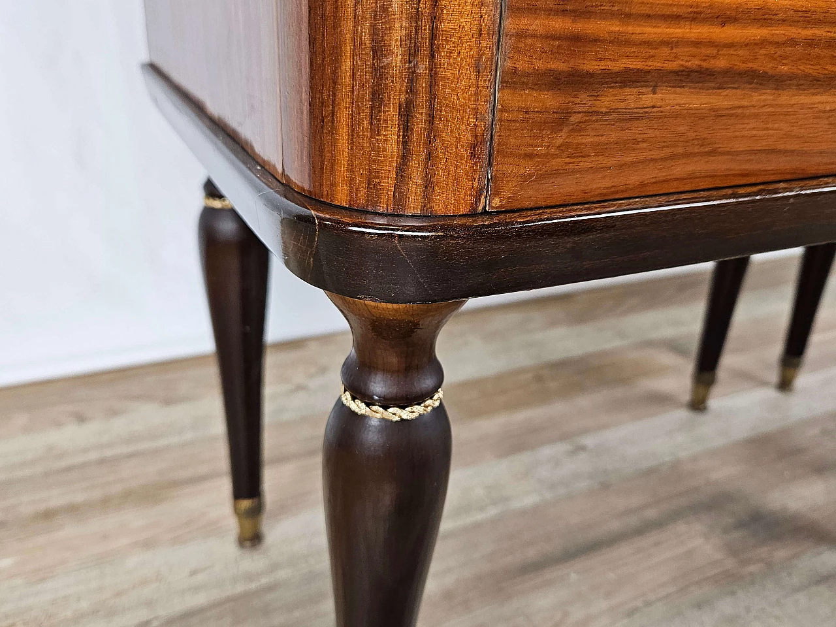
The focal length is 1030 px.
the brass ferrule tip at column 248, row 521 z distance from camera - 27 inches
